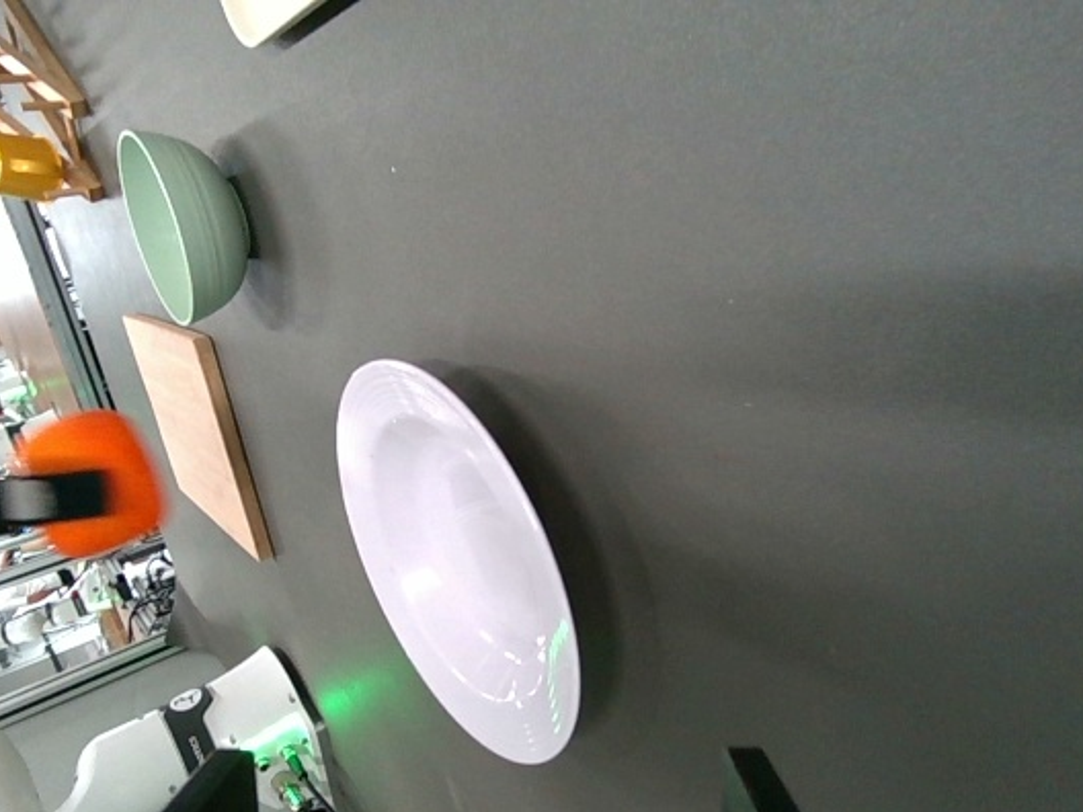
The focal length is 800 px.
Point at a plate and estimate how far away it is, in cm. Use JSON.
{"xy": [454, 552], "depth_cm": 45.1}
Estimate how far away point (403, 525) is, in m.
0.47
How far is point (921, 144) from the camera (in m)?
0.19
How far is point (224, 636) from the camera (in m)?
1.27
